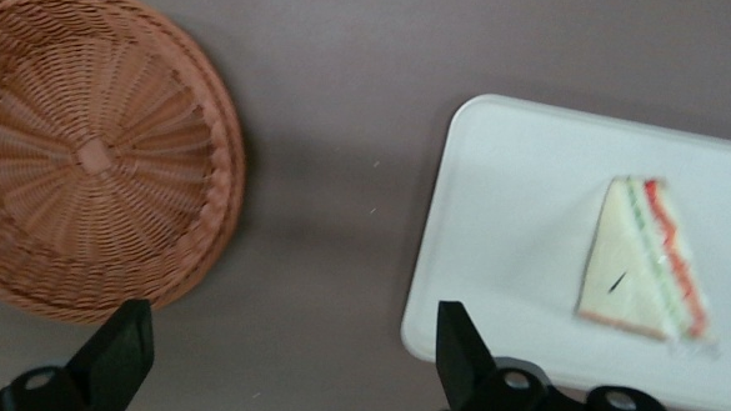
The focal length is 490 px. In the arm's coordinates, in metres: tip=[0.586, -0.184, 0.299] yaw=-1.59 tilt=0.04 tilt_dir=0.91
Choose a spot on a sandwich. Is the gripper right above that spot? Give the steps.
Sandwich: pixel (646, 261)
Where the gripper would land: (329, 161)
Offset right in the image ~ 0.266 m
Offset up in the image ~ -0.077 m
Image right, in the arm's axes = (cos(yaw), sin(yaw)) = (cos(-1.59), sin(-1.59)) = (-0.019, -1.000)
Image up, in the arm's axes = (-sin(yaw), cos(yaw)) = (1.000, -0.019)
Move = offset right * image right + offset up * image up = 0.266 * (-0.019, -1.000) + (-0.077) * (1.000, -0.019) = (-0.082, -0.265) m
Goal = tip + move = (0.586, -0.184) + (-0.082, -0.265) = (0.504, -0.449) m
Distance to move = sqrt((-0.082)**2 + (-0.265)**2) = 0.277 m
Lined up (within 0.02 m)? 0.277 >= 0.02, so no
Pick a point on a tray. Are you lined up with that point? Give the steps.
Tray: pixel (494, 221)
Where the gripper would land: (329, 161)
Offset right in the image ~ 0.156 m
Offset up in the image ~ -0.059 m
Image right, in the arm's axes = (cos(yaw), sin(yaw)) = (cos(-1.59), sin(-1.59)) = (-0.019, -1.000)
Image up, in the arm's axes = (-sin(yaw), cos(yaw)) = (1.000, -0.019)
Move = offset right * image right + offset up * image up = 0.156 * (-0.019, -1.000) + (-0.059) * (1.000, -0.019) = (-0.062, -0.155) m
Goal = tip + move = (0.586, -0.184) + (-0.062, -0.155) = (0.524, -0.339) m
Distance to move = sqrt((-0.062)**2 + (-0.155)**2) = 0.167 m
Lined up (within 0.02 m)? 0.167 >= 0.02, so no
